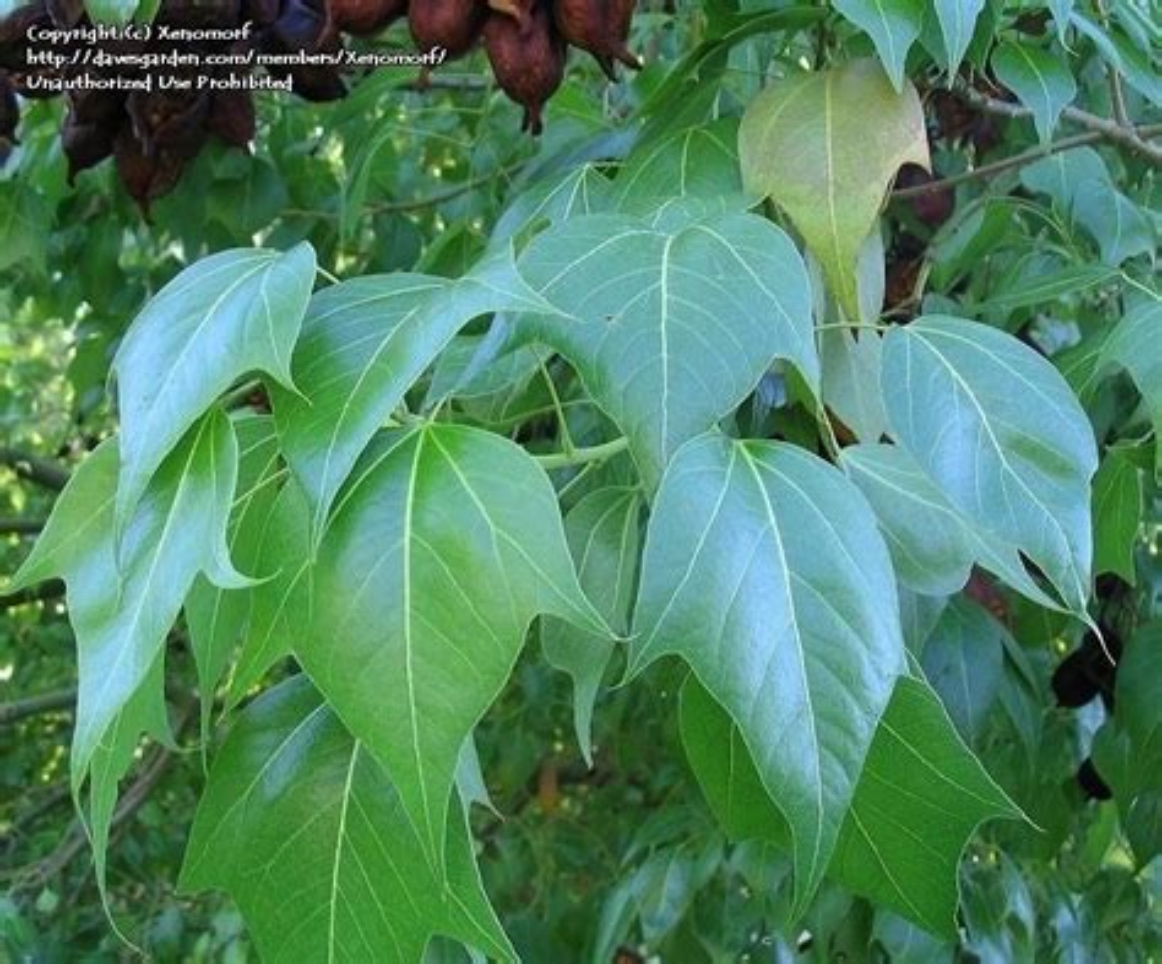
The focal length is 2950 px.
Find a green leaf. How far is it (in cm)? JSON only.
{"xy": [778, 621], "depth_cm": 77.6}
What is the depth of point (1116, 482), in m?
1.040
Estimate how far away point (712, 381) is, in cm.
80.1
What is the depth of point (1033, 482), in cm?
83.8
